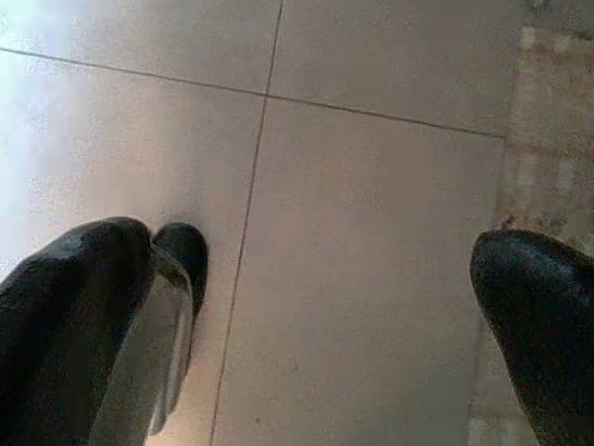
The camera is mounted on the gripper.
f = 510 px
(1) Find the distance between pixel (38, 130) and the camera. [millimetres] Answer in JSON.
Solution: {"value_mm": 568}
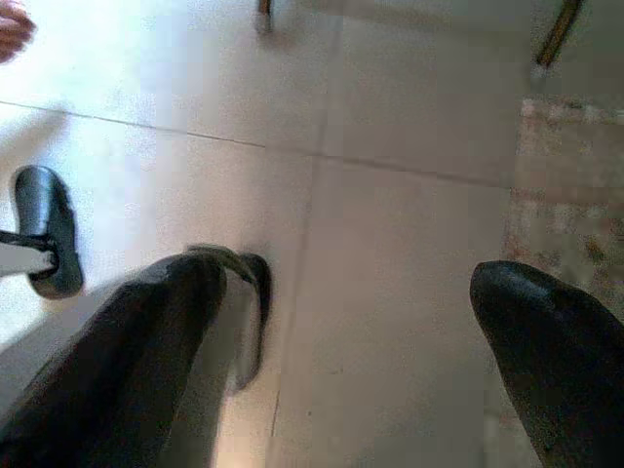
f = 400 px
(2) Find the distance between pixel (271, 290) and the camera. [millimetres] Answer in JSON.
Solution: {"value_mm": 602}
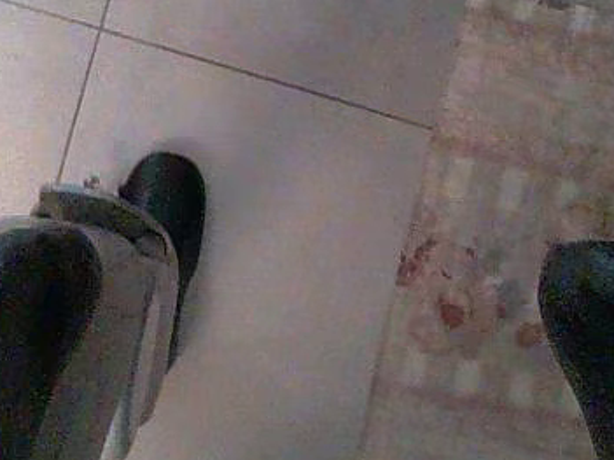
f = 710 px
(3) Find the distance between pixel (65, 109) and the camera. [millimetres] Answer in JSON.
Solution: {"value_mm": 581}
